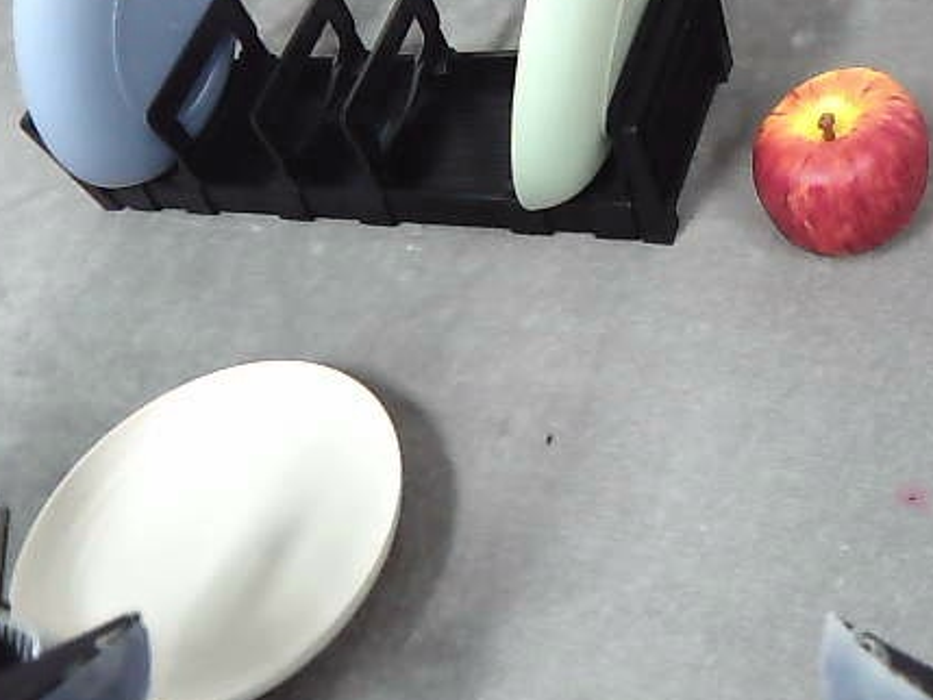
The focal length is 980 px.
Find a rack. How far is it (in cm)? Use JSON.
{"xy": [429, 153], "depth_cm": 56.3}
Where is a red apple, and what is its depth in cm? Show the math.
Location: (842, 161)
Endpoints: (840, 68), (840, 255)
Size in the image = 255 - 68 = 187 px
True size ≈ 7.7 cm
Distance = focal length × true size / size in the image = 980 × 7.7 / 187 = 40.4 cm
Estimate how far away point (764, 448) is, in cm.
41.7
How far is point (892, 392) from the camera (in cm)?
40.9
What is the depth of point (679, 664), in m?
0.389
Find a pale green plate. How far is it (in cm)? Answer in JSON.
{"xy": [566, 64], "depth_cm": 37.3}
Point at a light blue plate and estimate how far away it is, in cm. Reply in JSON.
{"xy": [122, 42], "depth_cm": 51.3}
